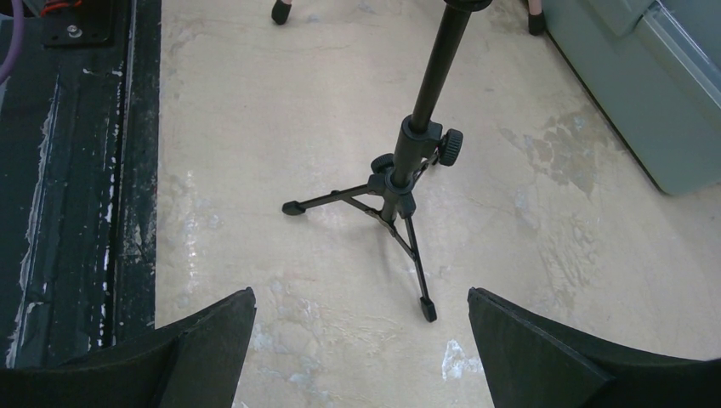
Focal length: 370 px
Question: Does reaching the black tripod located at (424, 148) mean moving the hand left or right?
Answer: Right, that's it.

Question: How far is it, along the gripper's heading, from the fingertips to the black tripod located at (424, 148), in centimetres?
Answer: Roughly 10.1 centimetres ahead of the tips.

